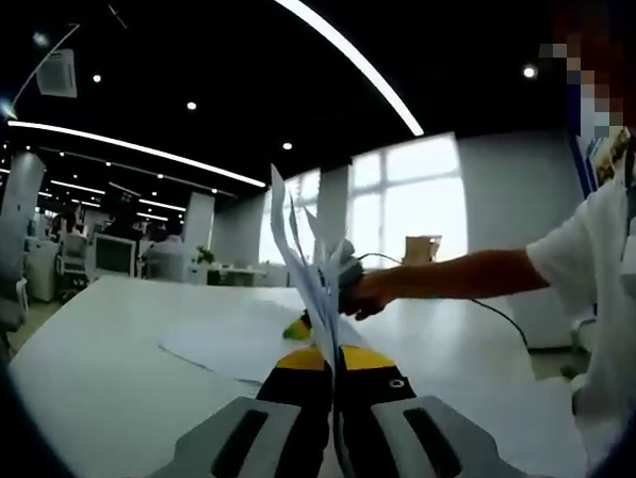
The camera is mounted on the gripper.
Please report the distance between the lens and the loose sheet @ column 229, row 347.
0.28 m.
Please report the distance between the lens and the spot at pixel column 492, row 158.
1.95 m.
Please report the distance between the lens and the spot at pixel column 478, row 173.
2.08 m.
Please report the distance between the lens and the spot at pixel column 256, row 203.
5.42 m.
